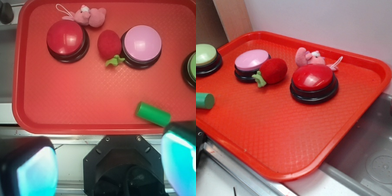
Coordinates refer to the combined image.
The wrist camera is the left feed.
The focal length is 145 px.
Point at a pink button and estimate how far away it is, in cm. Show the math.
Position in the image: (142, 45)
Edges: (124, 36), (160, 51)
Size in the image = sqrt((160 - 124)^2 + (51 - 36)^2) = 39 px
Actual size: about 7.5 cm
Depth = focal length * actual size / size in the image = 145 * 7.5 / 39 = 27.9 cm
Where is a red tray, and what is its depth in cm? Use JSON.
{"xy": [87, 113], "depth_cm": 29.6}
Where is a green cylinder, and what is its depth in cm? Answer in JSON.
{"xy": [153, 114], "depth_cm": 27.0}
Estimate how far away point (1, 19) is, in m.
0.294
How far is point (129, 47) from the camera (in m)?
0.275
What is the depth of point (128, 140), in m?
0.276
